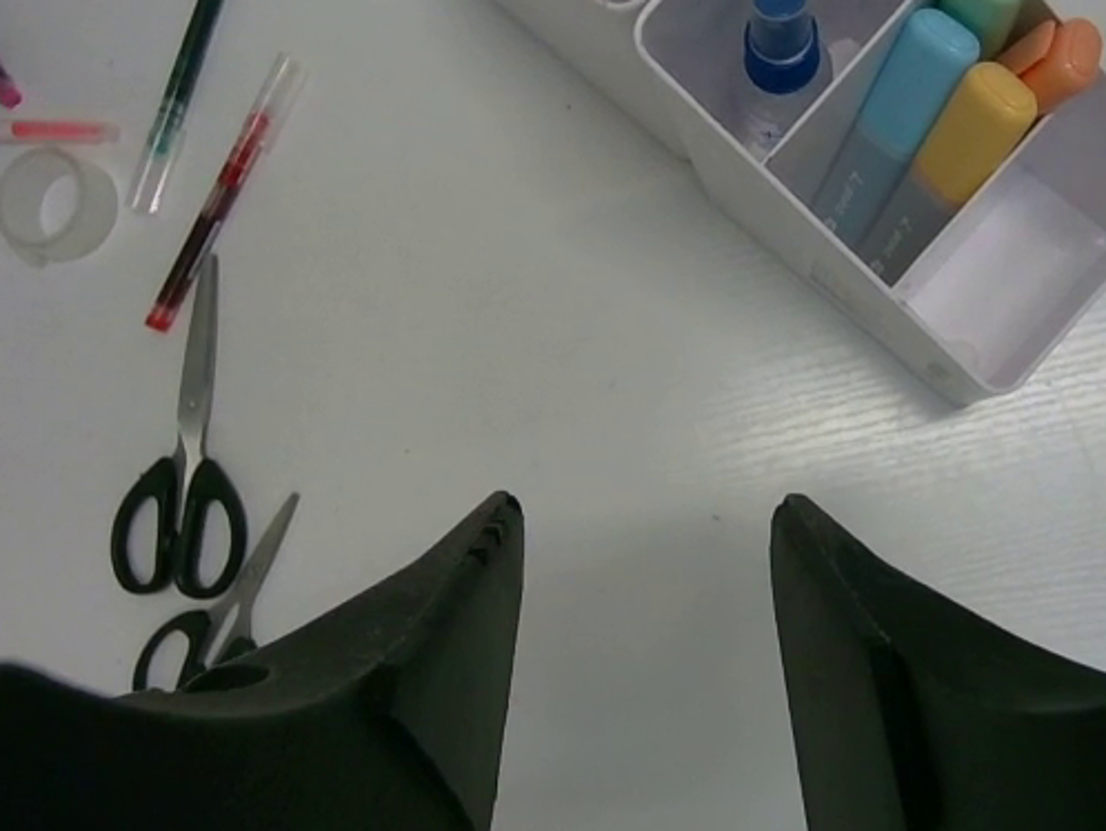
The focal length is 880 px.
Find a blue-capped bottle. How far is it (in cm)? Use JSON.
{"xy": [787, 58], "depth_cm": 25.3}
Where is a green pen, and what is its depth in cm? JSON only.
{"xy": [165, 138], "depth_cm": 41.4}
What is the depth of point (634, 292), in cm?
36.7
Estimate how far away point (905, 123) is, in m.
0.27
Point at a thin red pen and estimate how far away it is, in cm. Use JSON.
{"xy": [263, 125], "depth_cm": 40.4}
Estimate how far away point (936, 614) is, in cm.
9.1
